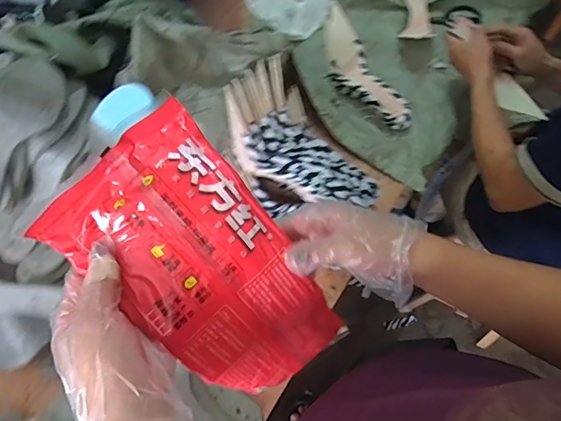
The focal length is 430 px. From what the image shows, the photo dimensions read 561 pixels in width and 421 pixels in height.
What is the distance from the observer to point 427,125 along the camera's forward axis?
89.8cm

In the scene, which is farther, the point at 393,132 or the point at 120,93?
the point at 393,132

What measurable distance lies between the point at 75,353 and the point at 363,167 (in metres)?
0.664

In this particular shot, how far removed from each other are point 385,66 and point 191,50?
1.490 ft

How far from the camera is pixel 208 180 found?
1.136 feet

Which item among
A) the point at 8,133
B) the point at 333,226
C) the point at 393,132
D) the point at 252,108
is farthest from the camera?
the point at 393,132

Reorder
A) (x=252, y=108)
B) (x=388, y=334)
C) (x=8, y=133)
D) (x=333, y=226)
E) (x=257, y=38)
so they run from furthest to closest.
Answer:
1. (x=388, y=334)
2. (x=257, y=38)
3. (x=252, y=108)
4. (x=8, y=133)
5. (x=333, y=226)

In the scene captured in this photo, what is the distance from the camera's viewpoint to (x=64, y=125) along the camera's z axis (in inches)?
23.69

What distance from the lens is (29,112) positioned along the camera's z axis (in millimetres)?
561

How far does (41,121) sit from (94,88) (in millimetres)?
161

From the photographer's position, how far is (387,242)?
383mm

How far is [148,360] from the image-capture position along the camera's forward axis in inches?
12.60

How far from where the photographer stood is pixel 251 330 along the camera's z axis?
0.394 m

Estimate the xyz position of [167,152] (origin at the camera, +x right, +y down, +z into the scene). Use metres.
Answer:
(-0.087, -0.045, 0.336)

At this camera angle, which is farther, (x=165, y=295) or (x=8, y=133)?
(x=8, y=133)

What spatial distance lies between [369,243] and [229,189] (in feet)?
0.433

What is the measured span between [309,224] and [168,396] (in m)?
0.182

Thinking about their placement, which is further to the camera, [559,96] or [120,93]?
[559,96]

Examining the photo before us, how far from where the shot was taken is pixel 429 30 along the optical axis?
0.984m

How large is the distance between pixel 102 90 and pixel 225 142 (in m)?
0.214

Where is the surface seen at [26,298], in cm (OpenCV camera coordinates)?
(-35.6, 12.4, 62.2)

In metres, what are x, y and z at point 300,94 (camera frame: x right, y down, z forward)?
(0.041, -0.226, 0.835)

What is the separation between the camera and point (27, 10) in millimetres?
729
